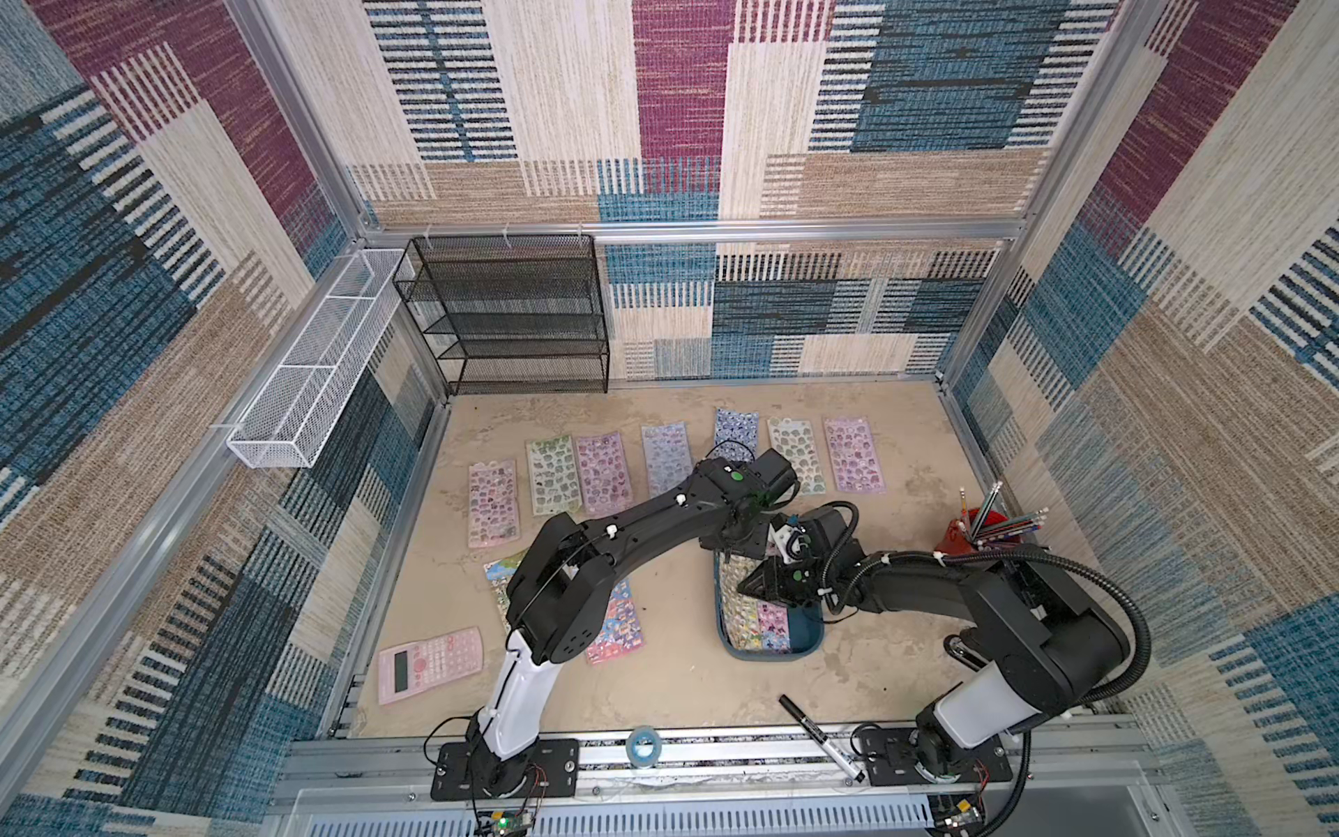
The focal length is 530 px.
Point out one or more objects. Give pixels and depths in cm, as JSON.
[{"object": "blue tape roll", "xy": [643, 745], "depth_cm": 77.9}, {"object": "black wire mesh shelf", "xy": [497, 312], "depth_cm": 112.0}]
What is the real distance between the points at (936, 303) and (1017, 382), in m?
0.227
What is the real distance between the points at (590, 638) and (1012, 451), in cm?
93.0
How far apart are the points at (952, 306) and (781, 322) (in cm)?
36.0
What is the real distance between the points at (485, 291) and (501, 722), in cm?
80.3
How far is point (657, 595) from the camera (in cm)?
91.8
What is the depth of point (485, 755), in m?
0.632
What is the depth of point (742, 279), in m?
1.069
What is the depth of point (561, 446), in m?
1.118
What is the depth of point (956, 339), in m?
1.190
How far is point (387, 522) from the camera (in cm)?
104.0
